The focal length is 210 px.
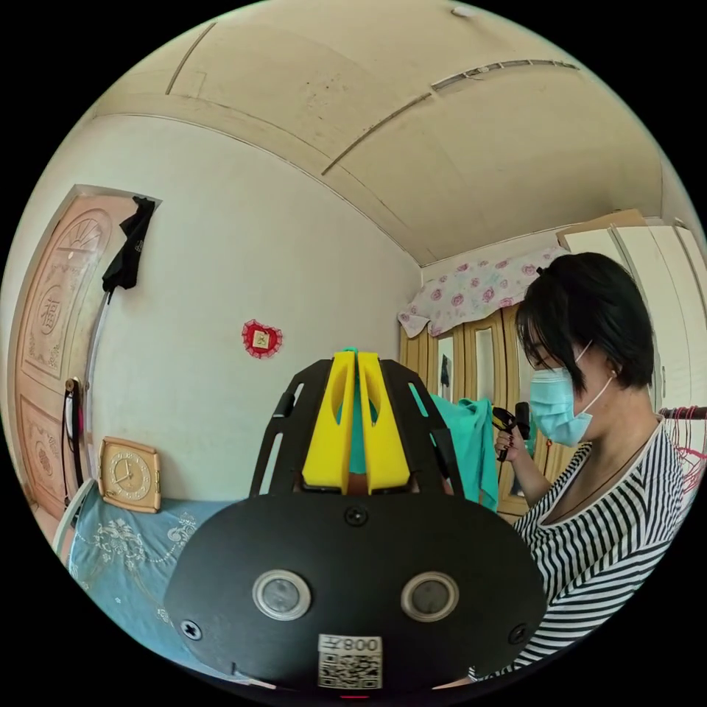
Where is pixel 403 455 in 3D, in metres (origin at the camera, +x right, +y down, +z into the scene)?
(0.017, 0.034, 0.068)

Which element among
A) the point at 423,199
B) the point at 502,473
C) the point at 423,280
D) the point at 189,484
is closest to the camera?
the point at 189,484

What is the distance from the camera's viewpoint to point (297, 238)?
1750mm

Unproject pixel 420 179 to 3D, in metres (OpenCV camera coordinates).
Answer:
(0.731, -2.063, 1.767)

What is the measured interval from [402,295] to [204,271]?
2.457m

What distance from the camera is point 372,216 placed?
2.461m

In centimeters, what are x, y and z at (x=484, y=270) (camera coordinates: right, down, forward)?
(140.4, -97.8, 189.9)

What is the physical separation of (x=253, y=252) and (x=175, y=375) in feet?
3.667

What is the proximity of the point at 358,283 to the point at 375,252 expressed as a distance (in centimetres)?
64.9

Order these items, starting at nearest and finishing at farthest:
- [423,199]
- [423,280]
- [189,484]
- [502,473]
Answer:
[189,484]
[502,473]
[423,199]
[423,280]

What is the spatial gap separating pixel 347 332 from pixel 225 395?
1292mm

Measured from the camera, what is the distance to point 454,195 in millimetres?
1877

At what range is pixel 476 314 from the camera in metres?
1.883

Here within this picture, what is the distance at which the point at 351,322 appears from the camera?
2.155 m

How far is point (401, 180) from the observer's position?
182.8cm

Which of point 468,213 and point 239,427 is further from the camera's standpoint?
point 468,213

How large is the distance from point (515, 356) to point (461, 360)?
576 millimetres

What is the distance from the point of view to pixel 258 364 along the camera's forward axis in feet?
4.837

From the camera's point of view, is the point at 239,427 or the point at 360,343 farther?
the point at 360,343

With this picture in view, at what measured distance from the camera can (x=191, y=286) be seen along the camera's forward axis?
1133 millimetres

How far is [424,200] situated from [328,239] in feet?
4.431

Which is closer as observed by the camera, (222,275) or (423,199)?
(222,275)

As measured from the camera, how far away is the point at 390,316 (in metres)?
2.623
